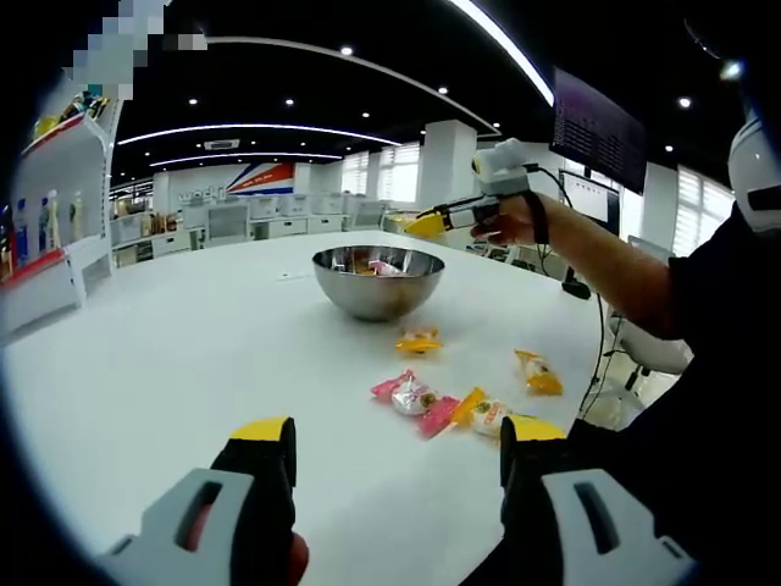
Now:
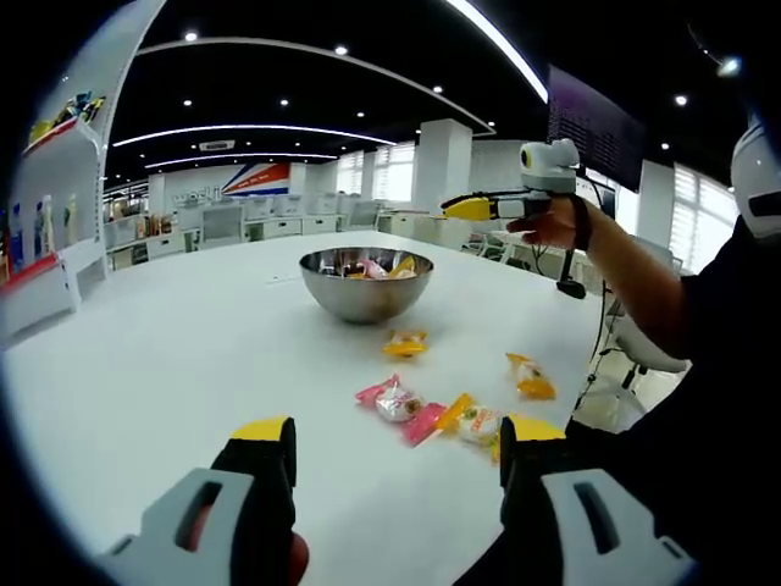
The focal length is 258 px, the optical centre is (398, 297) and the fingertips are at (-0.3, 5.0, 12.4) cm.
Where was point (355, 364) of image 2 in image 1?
[368, 360]
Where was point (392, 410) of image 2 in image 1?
[407, 404]
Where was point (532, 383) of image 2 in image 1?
[541, 379]
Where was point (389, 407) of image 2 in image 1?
[405, 400]
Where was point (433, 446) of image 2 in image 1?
[447, 439]
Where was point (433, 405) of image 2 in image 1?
[447, 399]
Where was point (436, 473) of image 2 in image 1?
[448, 466]
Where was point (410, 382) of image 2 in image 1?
[424, 377]
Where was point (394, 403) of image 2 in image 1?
[410, 397]
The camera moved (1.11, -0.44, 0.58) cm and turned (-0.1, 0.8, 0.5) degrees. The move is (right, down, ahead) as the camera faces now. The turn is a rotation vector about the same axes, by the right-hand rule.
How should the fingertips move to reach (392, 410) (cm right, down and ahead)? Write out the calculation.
Same point in image 1: (407, 404)
Lens distortion: too large to triangulate
Estimated depth ≈ 20.8 cm
Right of the camera ≈ -0.5 cm
Down from the camera ≈ 9.8 cm
From the fingertips = (right, down, depth) - fingertips = (-0.5, 9.8, 20.8) - (-0.3, 5.0, 12.4) = (-0.2, 4.8, 8.4) cm
Between the fingers? no
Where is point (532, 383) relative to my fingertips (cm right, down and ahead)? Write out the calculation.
Same point in image 1: (541, 379)
Lens distortion: too large to triangulate
Estimated depth ≈ 24.0 cm
Right of the camera ≈ 14.4 cm
Down from the camera ≈ 9.3 cm
From the fingertips = (right, down, depth) - fingertips = (14.4, 9.3, 24.0) - (-0.3, 5.0, 12.4) = (14.7, 4.3, 11.6) cm
Between the fingers? no
